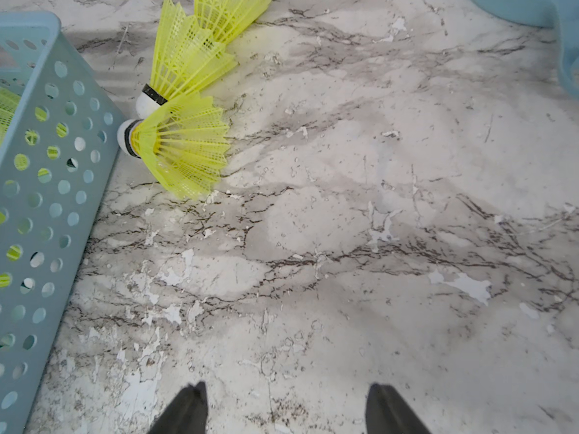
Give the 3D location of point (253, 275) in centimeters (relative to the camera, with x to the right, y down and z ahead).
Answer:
(-2.3, 3.5, 21.1)

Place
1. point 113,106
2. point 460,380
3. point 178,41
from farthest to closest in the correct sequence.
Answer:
1. point 113,106
2. point 178,41
3. point 460,380

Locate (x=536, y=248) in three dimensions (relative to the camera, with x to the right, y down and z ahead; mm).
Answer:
(140, 17, 194)

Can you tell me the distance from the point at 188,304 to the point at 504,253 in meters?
0.192

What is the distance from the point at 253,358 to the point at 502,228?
0.163m

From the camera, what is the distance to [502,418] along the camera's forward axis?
0.557ft

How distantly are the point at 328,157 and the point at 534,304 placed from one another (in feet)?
0.467

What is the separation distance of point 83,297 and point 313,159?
7.15 inches

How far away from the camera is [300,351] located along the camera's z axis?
193mm

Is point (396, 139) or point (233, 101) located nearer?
point (396, 139)

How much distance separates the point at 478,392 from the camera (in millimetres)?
175

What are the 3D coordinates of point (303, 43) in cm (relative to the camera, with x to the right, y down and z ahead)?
(1.1, -13.0, 26.8)

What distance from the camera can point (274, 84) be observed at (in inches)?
10.18

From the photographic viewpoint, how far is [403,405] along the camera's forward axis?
85mm

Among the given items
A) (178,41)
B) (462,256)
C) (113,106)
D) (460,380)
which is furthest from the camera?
(113,106)

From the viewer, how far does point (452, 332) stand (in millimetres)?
186

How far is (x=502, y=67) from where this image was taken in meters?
0.235

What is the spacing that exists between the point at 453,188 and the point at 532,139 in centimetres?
5.8

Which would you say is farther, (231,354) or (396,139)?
(396,139)

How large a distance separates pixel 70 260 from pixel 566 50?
33.4cm

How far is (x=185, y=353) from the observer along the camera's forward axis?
0.658 ft

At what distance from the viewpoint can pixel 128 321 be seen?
0.695ft

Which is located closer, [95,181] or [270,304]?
[270,304]
